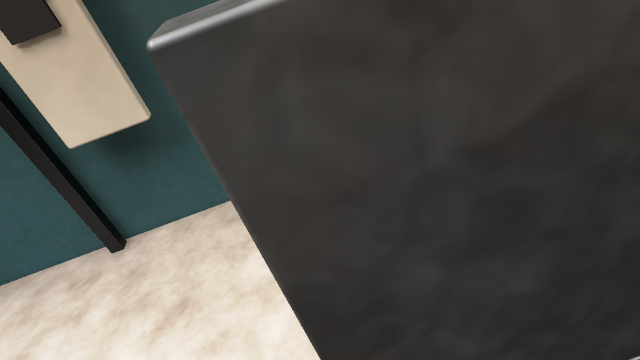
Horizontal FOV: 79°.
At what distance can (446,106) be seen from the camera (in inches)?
9.04

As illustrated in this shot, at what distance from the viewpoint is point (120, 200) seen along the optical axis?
3.269 metres

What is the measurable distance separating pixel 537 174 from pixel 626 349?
0.996 ft

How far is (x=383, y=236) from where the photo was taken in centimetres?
27.5

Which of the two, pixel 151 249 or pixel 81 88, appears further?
pixel 151 249

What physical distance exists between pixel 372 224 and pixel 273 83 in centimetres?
11.9

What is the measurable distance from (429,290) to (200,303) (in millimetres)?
2512

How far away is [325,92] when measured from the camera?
0.212 metres

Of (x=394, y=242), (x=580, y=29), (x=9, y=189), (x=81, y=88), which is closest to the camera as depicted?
(x=580, y=29)

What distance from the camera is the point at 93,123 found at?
262.5 cm

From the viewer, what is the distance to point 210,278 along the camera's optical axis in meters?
2.722

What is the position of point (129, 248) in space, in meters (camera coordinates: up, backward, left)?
(-0.586, -3.342, 1.629)

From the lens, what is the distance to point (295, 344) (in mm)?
2095

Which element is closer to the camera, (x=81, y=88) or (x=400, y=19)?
(x=400, y=19)

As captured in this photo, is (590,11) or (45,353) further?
(45,353)

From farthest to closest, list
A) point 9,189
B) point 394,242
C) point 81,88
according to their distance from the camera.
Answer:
point 9,189, point 81,88, point 394,242

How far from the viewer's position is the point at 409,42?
20.6 cm

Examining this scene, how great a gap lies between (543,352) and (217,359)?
2111mm

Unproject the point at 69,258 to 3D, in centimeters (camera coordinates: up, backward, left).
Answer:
(-69.9, -347.8, 222.9)

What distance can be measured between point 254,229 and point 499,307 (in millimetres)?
234

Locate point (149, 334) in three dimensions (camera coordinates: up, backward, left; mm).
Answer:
(-979, -2477, 1081)

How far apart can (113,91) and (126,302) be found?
1472 mm

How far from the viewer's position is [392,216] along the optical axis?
10.50 inches
